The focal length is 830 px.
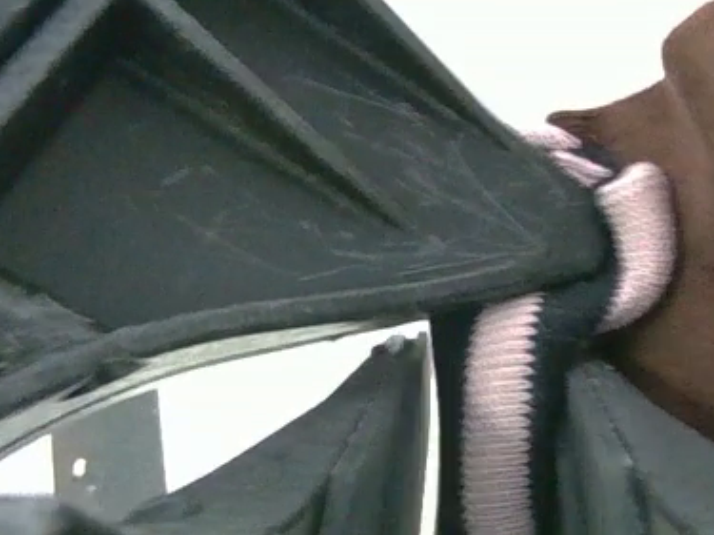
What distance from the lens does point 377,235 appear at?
4.49 inches

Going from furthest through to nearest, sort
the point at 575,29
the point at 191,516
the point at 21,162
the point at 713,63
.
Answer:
the point at 575,29 > the point at 713,63 > the point at 21,162 > the point at 191,516

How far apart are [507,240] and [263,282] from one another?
1.44 inches

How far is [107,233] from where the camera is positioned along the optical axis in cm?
10.2

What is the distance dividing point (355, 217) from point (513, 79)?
70 mm

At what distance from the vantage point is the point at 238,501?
7.6cm

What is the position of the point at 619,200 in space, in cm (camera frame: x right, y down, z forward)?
(4.2, -1.1, 12.8)

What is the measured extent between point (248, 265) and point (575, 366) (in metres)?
0.048

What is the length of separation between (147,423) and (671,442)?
0.269 meters

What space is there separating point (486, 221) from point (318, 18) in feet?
0.122

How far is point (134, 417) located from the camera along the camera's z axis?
0.342 metres

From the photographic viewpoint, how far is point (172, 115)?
10.8cm

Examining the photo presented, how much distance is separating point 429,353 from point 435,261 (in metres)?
0.023

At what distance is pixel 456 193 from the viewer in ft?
0.393

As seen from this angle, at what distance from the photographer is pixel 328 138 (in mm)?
114

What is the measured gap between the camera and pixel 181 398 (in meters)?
0.307

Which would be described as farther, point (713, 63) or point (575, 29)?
point (575, 29)

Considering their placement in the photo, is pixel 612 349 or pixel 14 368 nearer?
pixel 14 368

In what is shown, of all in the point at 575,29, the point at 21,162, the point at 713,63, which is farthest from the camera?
the point at 575,29

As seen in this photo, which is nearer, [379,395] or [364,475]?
[364,475]

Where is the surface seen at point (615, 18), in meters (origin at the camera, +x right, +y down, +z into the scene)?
(0.047, -0.046, 0.144)

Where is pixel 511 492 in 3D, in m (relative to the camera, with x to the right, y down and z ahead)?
(0.022, 0.032, 0.118)

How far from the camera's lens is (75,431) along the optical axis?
1.313ft
